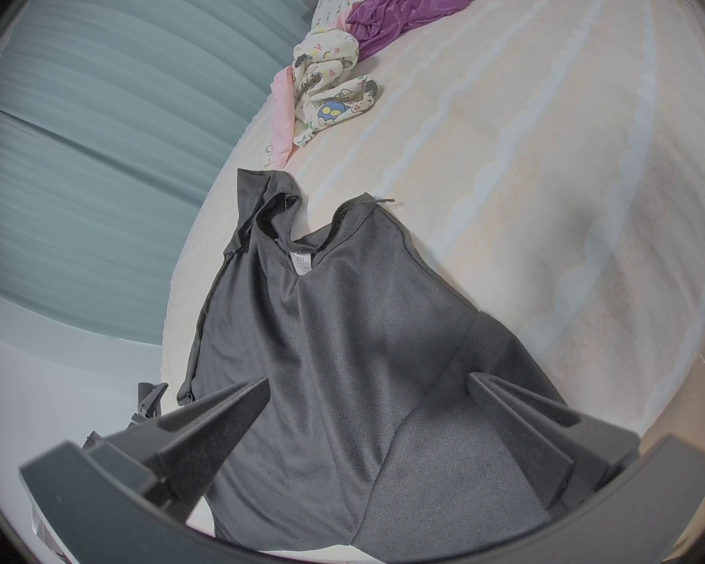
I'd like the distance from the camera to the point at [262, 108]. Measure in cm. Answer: 81.9
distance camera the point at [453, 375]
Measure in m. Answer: 0.099
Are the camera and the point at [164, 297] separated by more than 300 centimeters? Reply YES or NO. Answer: NO
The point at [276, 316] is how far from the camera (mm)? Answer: 217
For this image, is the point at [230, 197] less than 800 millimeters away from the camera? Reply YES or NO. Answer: YES
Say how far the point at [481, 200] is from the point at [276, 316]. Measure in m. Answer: 0.206
